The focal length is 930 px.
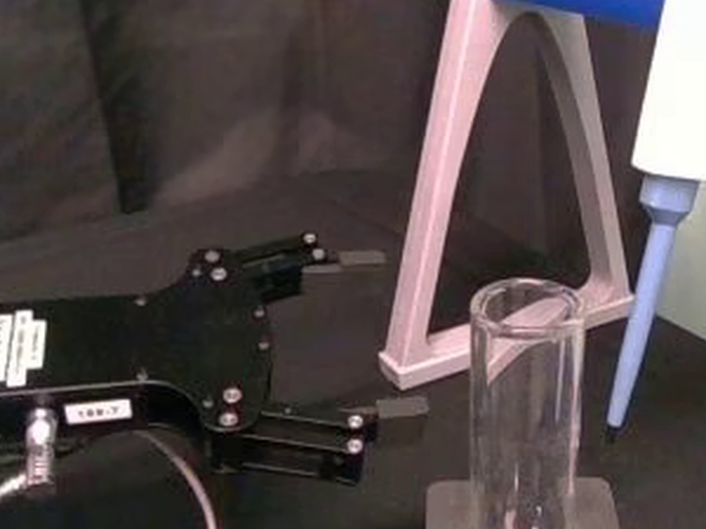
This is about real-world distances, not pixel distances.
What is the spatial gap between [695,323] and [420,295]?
544mm

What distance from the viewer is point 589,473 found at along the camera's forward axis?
43.5cm

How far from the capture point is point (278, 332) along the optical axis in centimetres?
57.0

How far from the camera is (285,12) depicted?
76.0cm

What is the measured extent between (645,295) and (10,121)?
52.6 cm

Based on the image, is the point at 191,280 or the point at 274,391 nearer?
the point at 191,280

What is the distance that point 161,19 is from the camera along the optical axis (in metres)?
0.724

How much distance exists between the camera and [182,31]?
0.736 metres

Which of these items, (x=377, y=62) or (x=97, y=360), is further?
(x=377, y=62)

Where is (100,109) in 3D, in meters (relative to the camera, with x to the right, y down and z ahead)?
(-0.193, -0.120, 0.728)

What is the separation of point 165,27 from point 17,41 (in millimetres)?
109

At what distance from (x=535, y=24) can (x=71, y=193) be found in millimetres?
419

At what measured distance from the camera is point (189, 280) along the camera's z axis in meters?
0.357

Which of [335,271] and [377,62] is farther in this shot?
[377,62]

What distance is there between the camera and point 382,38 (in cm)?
79.5

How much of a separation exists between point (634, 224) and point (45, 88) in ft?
1.740

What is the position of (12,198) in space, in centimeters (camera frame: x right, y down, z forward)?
(-25.5, -5.1, 72.5)

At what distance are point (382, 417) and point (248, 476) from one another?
0.136 m

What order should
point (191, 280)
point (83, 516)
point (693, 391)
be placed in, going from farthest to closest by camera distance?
point (693, 391) > point (83, 516) > point (191, 280)

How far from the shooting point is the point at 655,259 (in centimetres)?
32.7

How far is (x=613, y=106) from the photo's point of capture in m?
0.827

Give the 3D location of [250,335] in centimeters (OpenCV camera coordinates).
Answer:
(-3.6, 2.5, 34.1)

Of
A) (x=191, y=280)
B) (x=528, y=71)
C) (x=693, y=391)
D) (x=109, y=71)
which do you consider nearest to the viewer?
(x=191, y=280)
